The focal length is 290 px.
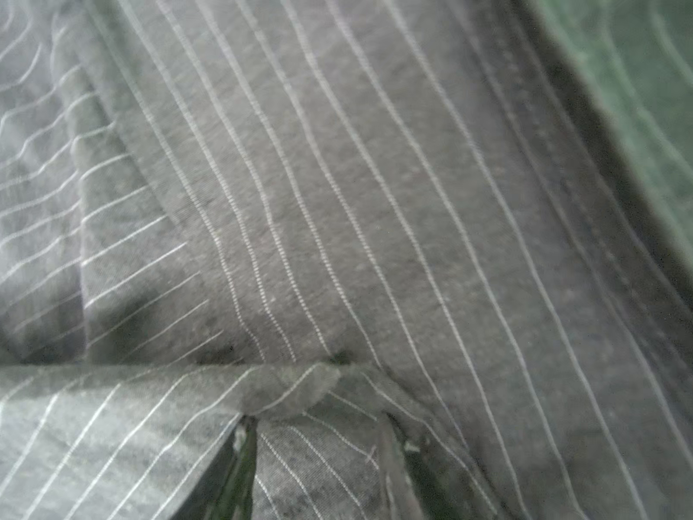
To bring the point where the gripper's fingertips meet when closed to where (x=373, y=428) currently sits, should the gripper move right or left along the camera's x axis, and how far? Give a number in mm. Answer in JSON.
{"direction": "right", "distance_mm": 20}

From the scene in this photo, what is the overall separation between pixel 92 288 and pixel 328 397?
96 millimetres

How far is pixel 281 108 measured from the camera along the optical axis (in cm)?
9.3

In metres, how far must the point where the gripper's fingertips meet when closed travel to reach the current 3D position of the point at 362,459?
0.022

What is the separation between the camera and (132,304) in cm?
10.4

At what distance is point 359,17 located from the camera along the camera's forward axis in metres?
0.087

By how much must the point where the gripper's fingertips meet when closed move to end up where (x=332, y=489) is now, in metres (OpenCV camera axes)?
(0.007, 0.024, 0.008)

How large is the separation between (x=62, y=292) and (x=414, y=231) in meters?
0.143

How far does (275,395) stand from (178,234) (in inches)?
2.55

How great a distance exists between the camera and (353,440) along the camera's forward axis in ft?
0.327

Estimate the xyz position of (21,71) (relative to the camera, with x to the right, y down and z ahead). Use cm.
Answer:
(-14.1, -7.7, 11.1)

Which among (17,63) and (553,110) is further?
(17,63)

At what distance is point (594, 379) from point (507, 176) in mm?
56

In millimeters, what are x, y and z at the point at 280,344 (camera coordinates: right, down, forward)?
(-25, 29, 105)

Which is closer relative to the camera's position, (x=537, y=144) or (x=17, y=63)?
(x=537, y=144)

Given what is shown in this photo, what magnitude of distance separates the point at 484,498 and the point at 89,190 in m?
0.168

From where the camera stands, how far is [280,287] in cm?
10.1

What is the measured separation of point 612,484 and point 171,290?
147mm

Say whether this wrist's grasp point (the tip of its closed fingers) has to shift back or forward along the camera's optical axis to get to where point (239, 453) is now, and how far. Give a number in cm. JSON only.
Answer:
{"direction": "back", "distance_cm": 2.1}

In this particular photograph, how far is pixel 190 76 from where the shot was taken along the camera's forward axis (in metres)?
0.096

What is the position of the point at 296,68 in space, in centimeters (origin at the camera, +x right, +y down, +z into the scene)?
(-1.6, -5.6, 9.1)

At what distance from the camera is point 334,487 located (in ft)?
0.332

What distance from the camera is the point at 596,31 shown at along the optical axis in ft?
0.255

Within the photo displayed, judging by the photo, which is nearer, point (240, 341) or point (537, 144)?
point (537, 144)

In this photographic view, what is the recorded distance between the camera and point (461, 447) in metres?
0.096
